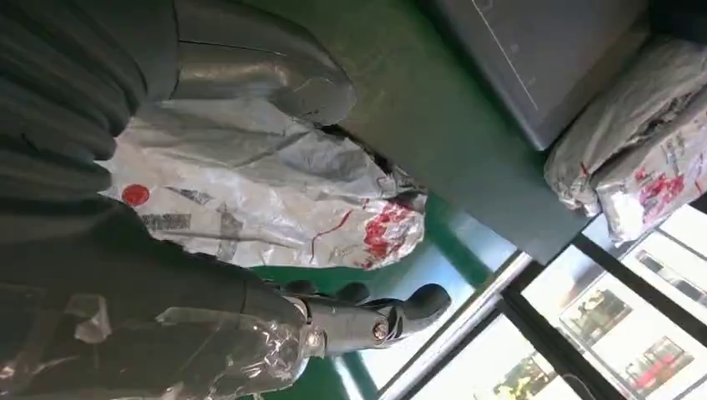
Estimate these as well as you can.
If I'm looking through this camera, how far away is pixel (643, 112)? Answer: 38.3 cm, roughly.
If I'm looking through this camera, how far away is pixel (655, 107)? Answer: 37.6 cm, roughly.
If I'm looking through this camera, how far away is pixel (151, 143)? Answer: 22.9 cm, roughly.
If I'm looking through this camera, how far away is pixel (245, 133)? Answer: 25.5 cm, roughly.
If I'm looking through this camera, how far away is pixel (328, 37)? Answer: 26.2 cm, roughly.
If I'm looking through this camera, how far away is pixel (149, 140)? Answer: 22.8 cm, roughly.
